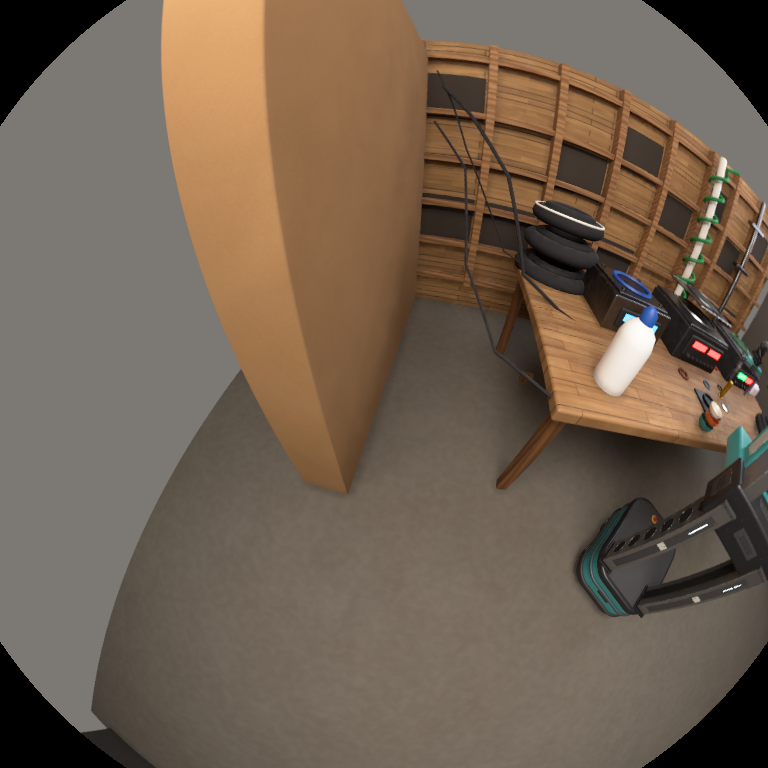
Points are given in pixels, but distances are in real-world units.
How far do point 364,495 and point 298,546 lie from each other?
42.4 cm

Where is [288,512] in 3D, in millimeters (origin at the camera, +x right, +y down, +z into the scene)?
(-482, 648, 1248)

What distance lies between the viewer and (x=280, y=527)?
119.1 cm

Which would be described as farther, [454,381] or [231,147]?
[454,381]

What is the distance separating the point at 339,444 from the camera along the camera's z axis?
40.32 inches

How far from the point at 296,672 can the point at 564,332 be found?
6.263ft

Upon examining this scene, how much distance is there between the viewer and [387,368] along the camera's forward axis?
5.805 ft

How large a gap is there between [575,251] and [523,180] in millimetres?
914

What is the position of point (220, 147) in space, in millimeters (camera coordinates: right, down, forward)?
(-275, -398, 290)

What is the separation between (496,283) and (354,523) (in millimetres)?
2133

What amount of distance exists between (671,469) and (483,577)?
5.881ft

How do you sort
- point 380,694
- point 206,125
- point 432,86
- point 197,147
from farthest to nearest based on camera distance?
point 432,86 > point 380,694 > point 197,147 > point 206,125

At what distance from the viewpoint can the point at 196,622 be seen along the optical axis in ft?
2.558

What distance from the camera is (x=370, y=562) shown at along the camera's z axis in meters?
1.098

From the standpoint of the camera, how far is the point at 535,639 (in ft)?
2.521

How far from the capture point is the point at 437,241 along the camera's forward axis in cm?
203.3

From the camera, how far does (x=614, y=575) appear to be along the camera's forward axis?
2.354 ft

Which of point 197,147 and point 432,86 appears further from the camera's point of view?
point 432,86

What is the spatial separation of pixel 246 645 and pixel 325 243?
1.609 m

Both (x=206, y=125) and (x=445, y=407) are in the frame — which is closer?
(x=206, y=125)

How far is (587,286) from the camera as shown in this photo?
1206 mm

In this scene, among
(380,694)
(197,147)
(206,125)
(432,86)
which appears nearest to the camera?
(206,125)

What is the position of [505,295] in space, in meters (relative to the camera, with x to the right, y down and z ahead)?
(1.106, -0.806, 2.288)
